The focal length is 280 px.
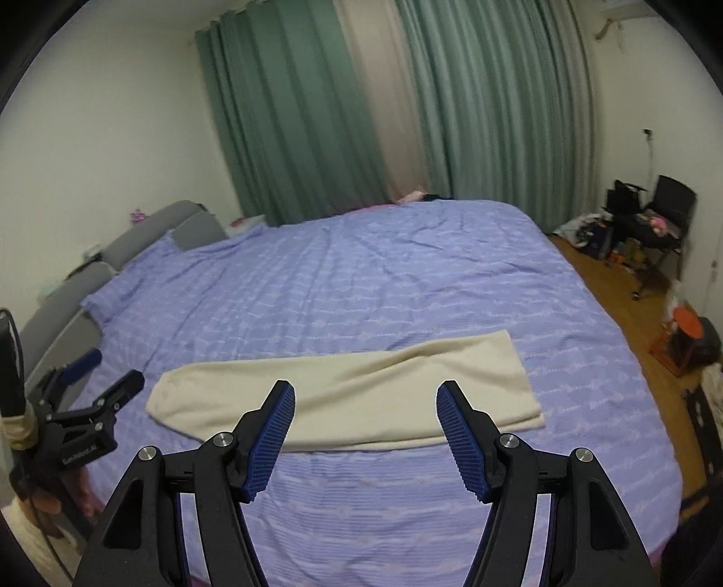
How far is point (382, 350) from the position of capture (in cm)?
62.1

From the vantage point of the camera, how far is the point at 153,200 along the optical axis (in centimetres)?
146.1

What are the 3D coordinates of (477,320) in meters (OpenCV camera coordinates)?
(0.272, 0.027, 0.640)

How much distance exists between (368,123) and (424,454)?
2160 millimetres

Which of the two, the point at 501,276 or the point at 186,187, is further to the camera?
the point at 186,187

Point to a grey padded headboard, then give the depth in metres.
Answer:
(148, 234), 1.234 metres

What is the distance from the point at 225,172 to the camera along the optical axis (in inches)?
86.06

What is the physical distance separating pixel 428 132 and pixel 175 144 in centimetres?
203.5

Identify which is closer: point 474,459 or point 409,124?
point 474,459

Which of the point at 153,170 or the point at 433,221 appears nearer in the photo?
the point at 433,221

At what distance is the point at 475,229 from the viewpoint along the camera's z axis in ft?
3.509

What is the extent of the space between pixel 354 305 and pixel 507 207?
109.3 centimetres

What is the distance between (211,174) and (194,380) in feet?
7.369

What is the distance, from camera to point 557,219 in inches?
77.16

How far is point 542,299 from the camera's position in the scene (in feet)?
2.168

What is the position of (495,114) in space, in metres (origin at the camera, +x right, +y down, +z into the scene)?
(0.989, -1.484, 1.564)

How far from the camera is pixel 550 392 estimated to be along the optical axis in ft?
1.442

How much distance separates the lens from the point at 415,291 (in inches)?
30.49

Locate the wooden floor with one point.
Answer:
[632,325]

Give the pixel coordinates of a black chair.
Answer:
(675,198)
